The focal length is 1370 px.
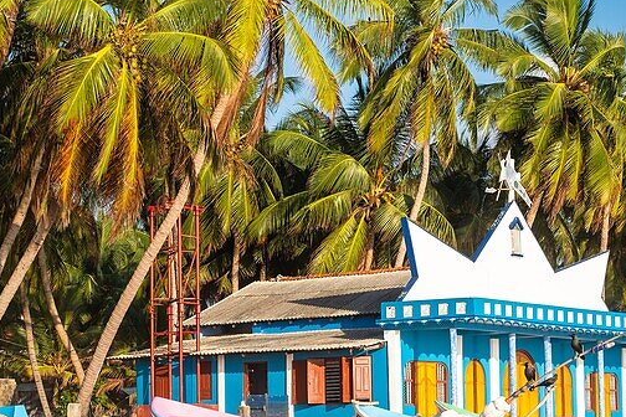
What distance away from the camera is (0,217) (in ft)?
114

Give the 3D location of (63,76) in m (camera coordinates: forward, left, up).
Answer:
(26.83, 4.87, 2.59)

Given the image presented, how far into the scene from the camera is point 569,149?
39.1 metres

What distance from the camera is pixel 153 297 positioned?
100 feet

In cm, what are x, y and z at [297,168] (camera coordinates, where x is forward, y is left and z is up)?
(4396, 50, 128)

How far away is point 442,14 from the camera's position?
126 feet

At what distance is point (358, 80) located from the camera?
43.0 metres

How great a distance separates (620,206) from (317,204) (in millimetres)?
9322

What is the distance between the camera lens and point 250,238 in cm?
4140

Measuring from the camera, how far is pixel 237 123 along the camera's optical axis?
36.0m

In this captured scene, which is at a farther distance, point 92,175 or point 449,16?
point 449,16

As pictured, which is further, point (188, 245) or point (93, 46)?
point (188, 245)

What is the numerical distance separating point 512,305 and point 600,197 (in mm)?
11159

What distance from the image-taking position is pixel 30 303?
43.9m

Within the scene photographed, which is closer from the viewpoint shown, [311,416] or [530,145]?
[311,416]

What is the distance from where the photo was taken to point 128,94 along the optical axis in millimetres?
27531

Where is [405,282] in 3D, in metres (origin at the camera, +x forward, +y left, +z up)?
(31.14, -2.08, -1.67)

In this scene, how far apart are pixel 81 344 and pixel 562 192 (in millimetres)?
16108

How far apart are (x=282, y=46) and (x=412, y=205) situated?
1070cm

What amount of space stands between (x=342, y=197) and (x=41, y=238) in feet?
38.3

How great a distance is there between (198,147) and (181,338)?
4.25 m
